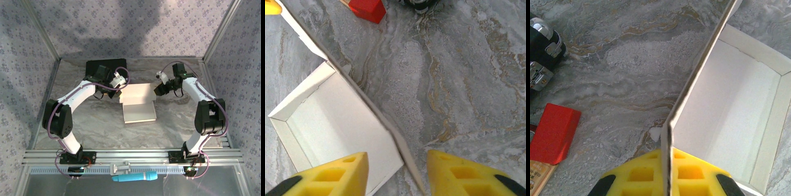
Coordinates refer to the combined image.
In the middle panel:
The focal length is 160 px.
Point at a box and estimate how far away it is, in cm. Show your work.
Pixel: (346, 122)
Edge pixels: (287, 151), (359, 88)
Apparent size = sqrt((359 - 287)^2 + (151 - 88)^2) = 96 px
Actual size ≈ 14.9 cm
Depth = focal length * actual size / apparent size = 160 * 14.9 / 96 = 24.8 cm
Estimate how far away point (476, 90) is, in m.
0.214
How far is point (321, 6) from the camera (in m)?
0.359
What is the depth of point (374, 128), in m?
0.235
